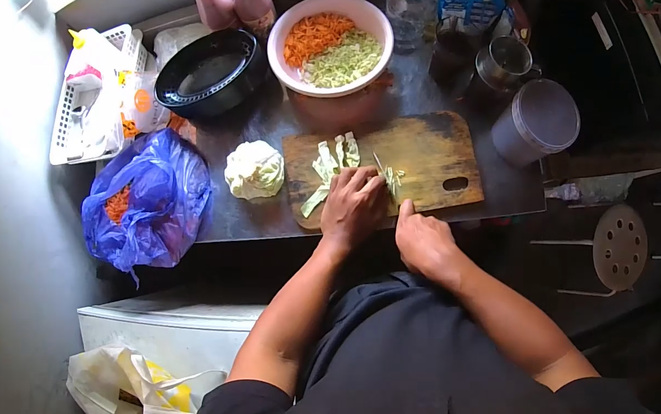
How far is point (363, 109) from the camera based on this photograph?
24.11 inches

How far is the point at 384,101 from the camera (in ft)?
2.014

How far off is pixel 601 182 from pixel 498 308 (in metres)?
0.878

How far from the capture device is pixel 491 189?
0.591m

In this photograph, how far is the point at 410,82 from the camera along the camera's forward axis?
624mm

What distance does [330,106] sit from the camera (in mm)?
617

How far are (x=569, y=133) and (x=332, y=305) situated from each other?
1.568ft

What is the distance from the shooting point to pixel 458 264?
421 mm

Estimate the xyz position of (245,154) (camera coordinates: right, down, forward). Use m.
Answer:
(-0.149, -0.090, 0.574)

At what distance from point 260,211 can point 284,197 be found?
0.053 m

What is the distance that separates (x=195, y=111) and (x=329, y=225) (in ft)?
1.203

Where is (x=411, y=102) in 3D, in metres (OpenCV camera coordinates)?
(0.154, -0.198, 0.610)

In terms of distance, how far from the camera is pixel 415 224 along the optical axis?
50.2 centimetres

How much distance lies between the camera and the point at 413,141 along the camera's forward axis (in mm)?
596

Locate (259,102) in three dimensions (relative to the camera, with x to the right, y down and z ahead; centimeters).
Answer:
(-14.7, -21.1, 65.5)

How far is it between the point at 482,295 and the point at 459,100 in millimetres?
398

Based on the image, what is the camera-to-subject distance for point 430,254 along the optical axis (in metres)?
0.443
